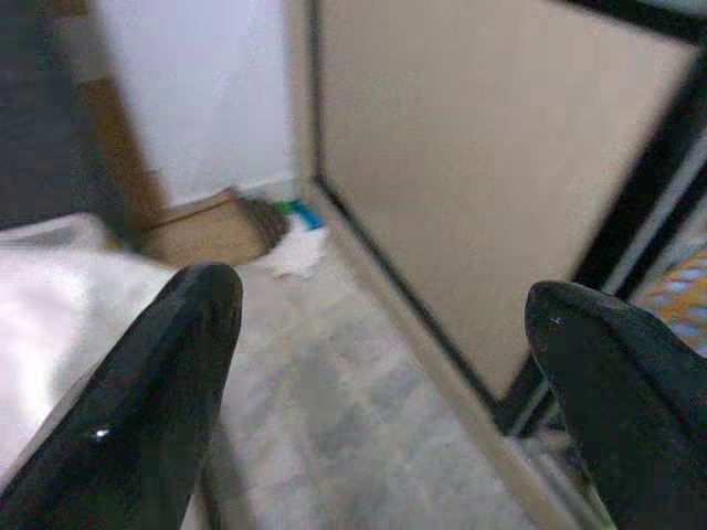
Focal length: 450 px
What distance is the surface at x=171, y=337 from the camera at in mm? Digits only. Answer: 69
Along the optical axis, what's the offset from the surface at x=192, y=358 to the surface at x=280, y=380 in mm? Digits only. Answer: 821
Can you tell if the surface at x=151, y=316 is more than 90 mm away from the camera? Answer: No.
Would you say the surface at x=567, y=16 sits under 300 mm away from the camera? Answer: No.
